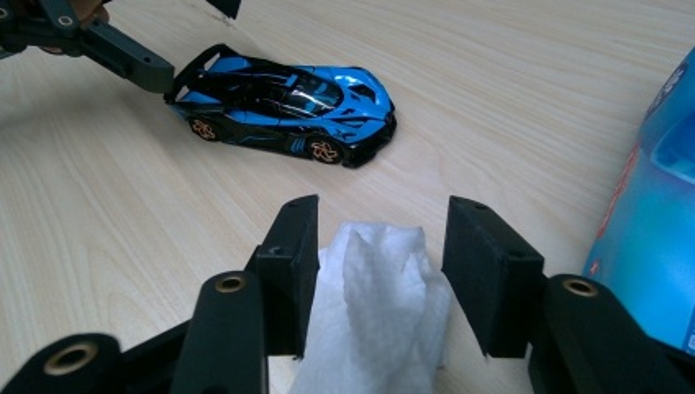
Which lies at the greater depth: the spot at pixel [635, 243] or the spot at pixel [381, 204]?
The spot at pixel [381, 204] sits farther back.
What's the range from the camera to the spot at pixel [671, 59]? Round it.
Roughly 0.24 metres from the viewpoint.
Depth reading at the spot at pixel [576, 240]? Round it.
About 0.17 metres from the camera.
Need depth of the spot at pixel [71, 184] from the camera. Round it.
It's roughly 0.24 metres from the lens.
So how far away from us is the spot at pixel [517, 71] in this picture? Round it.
The spot at pixel [517, 71] sits about 0.25 metres away.
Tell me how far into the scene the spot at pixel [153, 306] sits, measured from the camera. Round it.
That's 0.18 metres.
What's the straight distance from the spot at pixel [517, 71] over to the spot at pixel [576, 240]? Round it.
Around 0.14 metres.
